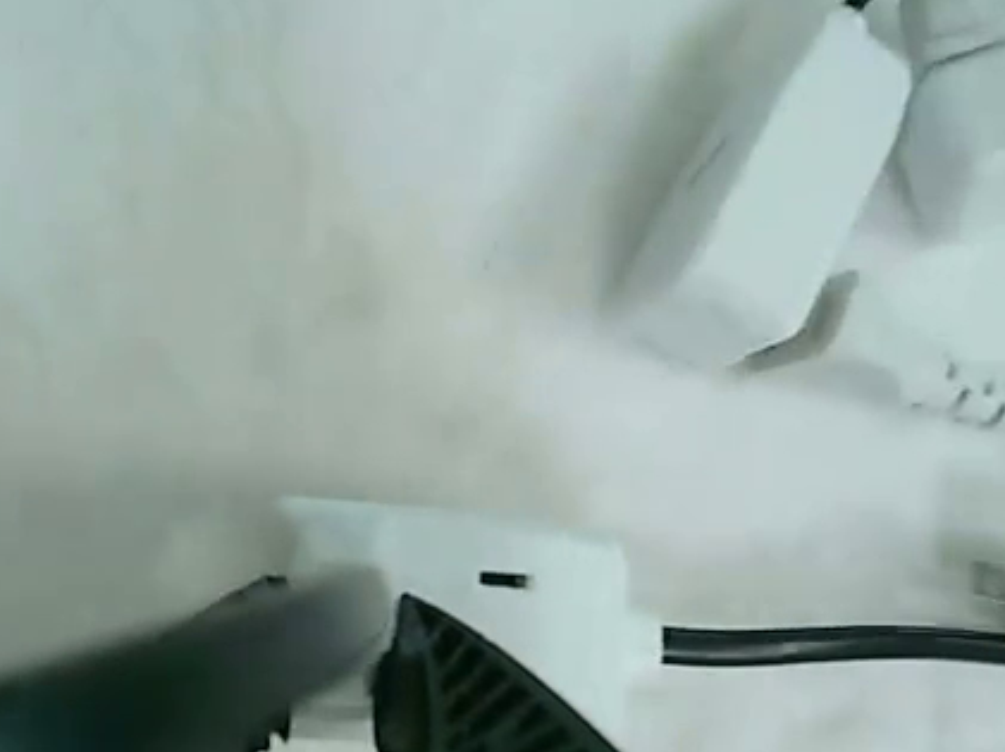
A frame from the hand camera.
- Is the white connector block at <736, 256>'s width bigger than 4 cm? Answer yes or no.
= no
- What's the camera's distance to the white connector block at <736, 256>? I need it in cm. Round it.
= 15
